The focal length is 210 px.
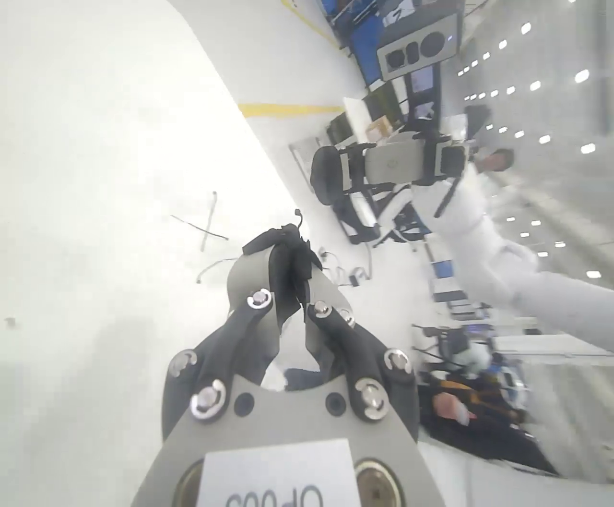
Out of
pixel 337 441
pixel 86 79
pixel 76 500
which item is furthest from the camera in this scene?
pixel 86 79

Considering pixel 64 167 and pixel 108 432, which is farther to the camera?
pixel 64 167

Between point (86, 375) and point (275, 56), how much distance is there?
2.994 meters

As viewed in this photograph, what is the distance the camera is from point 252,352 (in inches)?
3.19

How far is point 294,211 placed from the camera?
1.928ft

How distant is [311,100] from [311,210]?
66.53 inches

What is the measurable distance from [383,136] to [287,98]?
3.664 ft

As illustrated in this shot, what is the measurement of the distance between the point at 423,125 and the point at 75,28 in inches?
18.34

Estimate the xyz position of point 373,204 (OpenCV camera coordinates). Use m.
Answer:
(0.853, -0.518, 2.330)

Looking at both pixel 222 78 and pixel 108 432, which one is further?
pixel 222 78

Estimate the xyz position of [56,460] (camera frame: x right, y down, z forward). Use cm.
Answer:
(-20.8, 18.2, 18.7)

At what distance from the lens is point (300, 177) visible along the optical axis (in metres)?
2.025

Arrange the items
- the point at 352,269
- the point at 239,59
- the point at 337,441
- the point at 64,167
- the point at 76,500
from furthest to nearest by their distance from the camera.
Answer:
the point at 352,269
the point at 239,59
the point at 64,167
the point at 76,500
the point at 337,441

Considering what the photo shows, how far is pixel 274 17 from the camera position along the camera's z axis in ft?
8.218

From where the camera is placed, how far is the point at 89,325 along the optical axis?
0.741ft

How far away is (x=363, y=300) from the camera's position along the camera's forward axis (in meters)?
2.333

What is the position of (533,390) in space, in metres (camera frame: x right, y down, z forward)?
(3.923, 2.277, 3.525)

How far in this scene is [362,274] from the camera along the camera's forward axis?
97.76 inches

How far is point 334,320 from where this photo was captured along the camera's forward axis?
84 millimetres

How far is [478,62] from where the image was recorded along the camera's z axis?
4.510 metres

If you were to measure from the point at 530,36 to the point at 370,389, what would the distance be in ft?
23.725

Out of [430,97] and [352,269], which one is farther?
[352,269]

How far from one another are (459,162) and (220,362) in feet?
0.739
